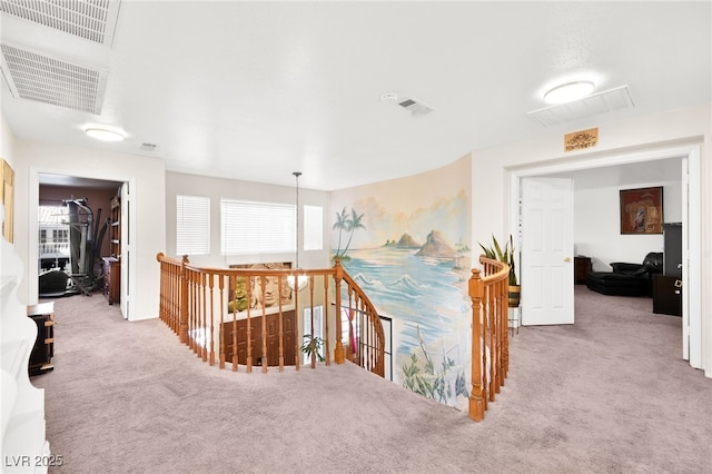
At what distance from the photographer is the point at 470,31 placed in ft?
6.33

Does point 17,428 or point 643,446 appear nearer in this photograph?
point 17,428

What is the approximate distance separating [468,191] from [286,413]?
3851 mm

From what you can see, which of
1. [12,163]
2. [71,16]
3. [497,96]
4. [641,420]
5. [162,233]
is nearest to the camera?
[71,16]

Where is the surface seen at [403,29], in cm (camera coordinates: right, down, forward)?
(28, -121, 191)

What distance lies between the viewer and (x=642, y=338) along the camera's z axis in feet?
12.7

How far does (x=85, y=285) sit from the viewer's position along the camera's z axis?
6875mm

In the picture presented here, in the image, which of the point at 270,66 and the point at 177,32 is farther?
the point at 270,66

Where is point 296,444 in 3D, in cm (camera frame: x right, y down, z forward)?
(-37, 128, 203)

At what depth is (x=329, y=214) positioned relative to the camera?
8562 mm

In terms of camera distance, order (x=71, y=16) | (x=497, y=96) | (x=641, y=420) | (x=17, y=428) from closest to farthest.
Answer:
(x=17, y=428)
(x=71, y=16)
(x=641, y=420)
(x=497, y=96)

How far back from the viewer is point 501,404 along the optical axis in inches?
95.3

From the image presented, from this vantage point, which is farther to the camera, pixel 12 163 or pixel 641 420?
pixel 12 163

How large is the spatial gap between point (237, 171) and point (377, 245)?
3.27m

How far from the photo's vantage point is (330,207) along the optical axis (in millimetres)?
8531

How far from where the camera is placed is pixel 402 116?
3285 mm

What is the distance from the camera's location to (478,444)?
78.4 inches

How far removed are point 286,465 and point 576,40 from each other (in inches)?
120

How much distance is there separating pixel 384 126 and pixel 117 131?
299 cm

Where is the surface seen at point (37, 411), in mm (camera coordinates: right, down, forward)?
(-1034, 565, 1062)

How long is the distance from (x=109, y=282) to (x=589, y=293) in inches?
369

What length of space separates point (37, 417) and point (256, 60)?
2.17 meters

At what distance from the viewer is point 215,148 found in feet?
14.5
